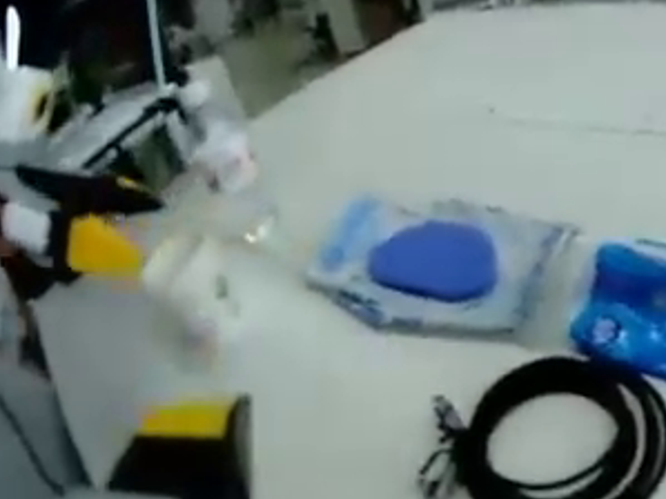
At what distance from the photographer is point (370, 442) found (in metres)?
0.267

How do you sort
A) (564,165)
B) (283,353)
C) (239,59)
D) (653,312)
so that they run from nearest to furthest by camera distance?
(653,312) → (283,353) → (564,165) → (239,59)

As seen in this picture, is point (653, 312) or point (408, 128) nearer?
point (653, 312)

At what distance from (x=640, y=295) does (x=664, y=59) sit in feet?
1.594

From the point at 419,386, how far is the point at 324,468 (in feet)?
0.266

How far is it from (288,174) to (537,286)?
412mm

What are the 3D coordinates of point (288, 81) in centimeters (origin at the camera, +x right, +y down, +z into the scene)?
(-51.2, -163.9, 447.1)

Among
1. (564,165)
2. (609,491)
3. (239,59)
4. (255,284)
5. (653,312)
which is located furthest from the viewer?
(239,59)

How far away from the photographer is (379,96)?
74.1cm

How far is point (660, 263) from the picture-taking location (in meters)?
0.219

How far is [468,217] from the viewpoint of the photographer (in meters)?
0.372

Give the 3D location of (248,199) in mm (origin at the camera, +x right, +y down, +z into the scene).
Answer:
(-91, -50, 490)

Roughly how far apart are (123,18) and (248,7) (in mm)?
5188

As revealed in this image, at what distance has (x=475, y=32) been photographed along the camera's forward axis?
2.926 ft

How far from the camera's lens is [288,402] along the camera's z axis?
12.56 inches

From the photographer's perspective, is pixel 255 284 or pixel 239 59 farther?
pixel 239 59

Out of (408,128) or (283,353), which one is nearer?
(283,353)

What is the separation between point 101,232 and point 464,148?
0.391 metres

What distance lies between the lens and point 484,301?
0.302 meters

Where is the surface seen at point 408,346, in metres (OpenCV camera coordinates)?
(0.049, 0.066, 0.312)

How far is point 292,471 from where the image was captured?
0.273 m

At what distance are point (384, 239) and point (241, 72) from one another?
527.9cm

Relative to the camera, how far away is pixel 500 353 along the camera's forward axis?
0.899 ft
